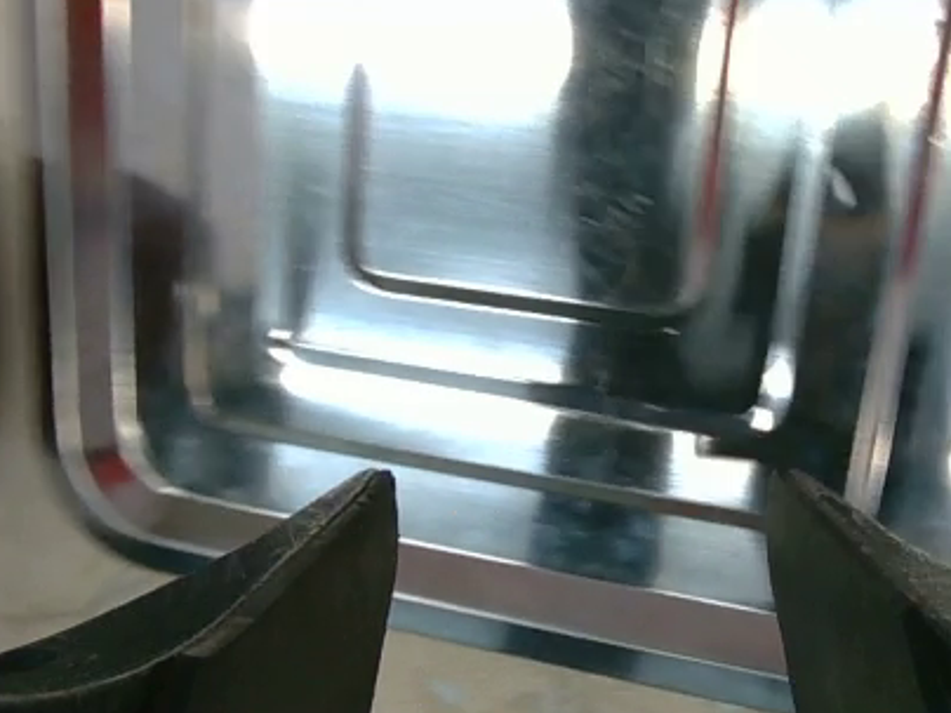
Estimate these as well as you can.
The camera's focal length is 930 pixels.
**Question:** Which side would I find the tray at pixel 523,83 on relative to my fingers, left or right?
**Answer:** left

